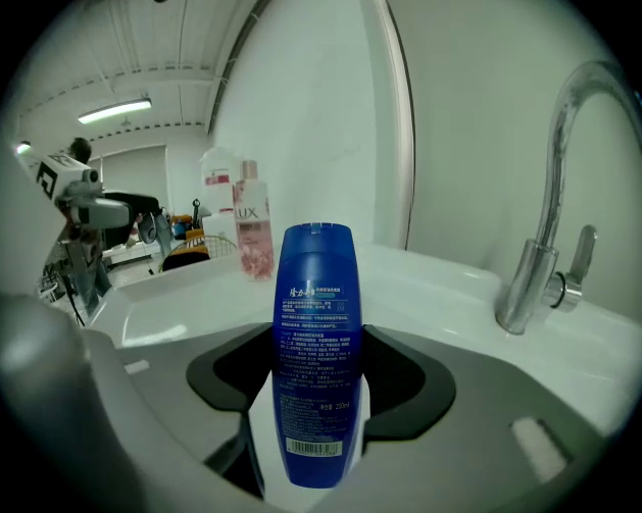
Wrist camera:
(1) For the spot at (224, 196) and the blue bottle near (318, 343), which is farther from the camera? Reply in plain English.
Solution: Probably the spot at (224, 196).
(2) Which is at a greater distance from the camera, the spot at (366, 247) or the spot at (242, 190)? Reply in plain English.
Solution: Looks like the spot at (366, 247).
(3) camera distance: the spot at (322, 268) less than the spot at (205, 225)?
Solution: yes
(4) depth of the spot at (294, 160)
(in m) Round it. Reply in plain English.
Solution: It's roughly 0.44 metres from the lens.
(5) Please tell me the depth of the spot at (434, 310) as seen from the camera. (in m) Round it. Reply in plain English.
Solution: 0.18 metres, roughly.
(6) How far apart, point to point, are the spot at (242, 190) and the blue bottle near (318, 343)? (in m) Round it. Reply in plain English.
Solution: About 0.25 metres.
